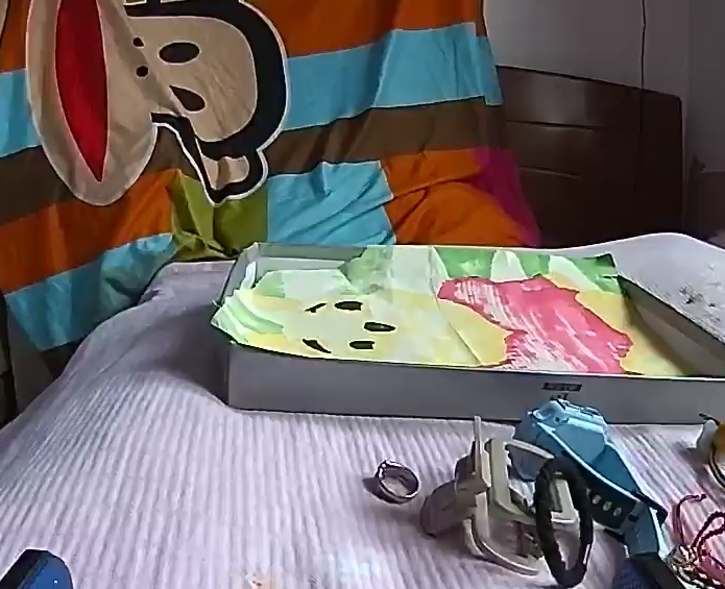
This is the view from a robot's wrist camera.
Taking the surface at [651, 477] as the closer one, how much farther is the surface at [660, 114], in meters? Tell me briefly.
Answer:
The surface at [660, 114] is farther by 1.49 m.
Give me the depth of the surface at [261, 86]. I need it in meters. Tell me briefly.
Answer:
Close to 1.54 m.
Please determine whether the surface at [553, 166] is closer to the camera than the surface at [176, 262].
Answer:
no
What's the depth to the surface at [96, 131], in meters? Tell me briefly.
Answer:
Somewhere near 1.30 m.
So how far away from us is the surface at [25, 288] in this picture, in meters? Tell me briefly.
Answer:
It's roughly 1.28 m from the lens.
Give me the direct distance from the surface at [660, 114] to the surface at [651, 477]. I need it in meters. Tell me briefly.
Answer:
I'd say 1.81 m.
